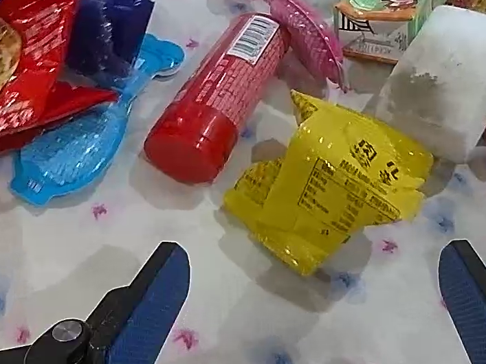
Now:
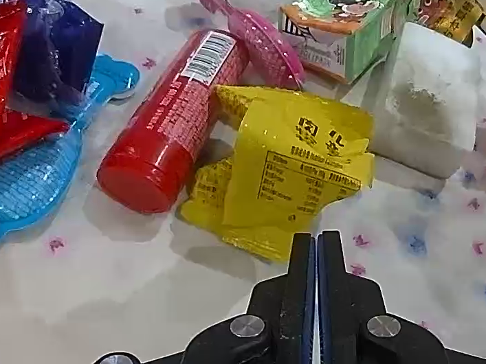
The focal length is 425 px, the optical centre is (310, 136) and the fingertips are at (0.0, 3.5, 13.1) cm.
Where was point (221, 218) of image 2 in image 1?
[258, 213]
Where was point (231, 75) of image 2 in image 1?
[275, 57]
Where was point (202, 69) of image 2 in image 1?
[248, 49]
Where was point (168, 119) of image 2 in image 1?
[216, 93]
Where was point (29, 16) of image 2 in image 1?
out of view
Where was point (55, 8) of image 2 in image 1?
out of view
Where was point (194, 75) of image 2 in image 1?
[240, 54]
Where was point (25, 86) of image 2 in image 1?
[74, 59]
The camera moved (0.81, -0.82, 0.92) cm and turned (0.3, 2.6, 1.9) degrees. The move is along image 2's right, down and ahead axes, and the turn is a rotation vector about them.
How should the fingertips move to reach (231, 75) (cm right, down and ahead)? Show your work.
Match in image 1: (275, 57)
Lens distortion: small
Without the rotation = (275, 57) rotated by (-0.3, -2.6, -1.9) degrees = (253, 60)
Shift in x = 253 - 231 = 22 px
Pixels from centre = 253 - 310 = -57 px
Depth = (focal length * move right - pixels from centre * move ahead) / shift = (425 * 0.81 - (-57) * 0.92) / 22 = (344.25 - (-52.44)) / 22 = 396.69 / 22 = 18.0 cm
Right of the camera = (x - centre x) * depth / focal length = (231 - 310) * 18.0 / 425 = -3.3 cm
Down from the camera = (y - centre y) * depth / focal length = (75 - 136) * 18.0 / 425 = -2.6 cm
Offset = (right, down, depth) - fingertips = (-3.3, -2.6, 18.0) - (0.0, 3.5, 13.1) = (-3.3, -6.1, 4.9) cm
Would closing now pinch that exact spot? no
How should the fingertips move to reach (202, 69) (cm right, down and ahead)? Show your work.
Match in image 1: (248, 49)
Lens distortion: too large to triangulate
Estimated depth ~ 17.1 cm
Right of the camera ~ -4.5 cm
Down from the camera ~ -2.8 cm
Offset = (right, down, depth) - fingertips = (-4.5, -2.8, 17.1) - (0.0, 3.5, 13.1) = (-4.5, -6.3, 4.0) cm
Would closing now pinch that exact spot? no
